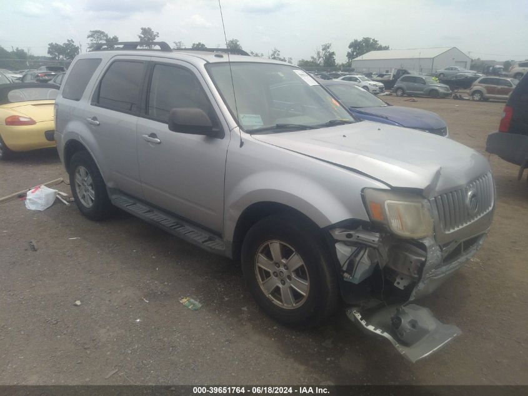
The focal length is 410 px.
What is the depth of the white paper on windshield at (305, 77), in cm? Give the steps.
Opposite edges: (296, 69), (315, 85)
True size ≈ 25.6 cm
Size in pixels = √((315 - 296)² + (85 - 69)²) = 25 px
Distance = focal length × true size / size in pixels = 410 × 25.6 / 25 = 419.8 cm
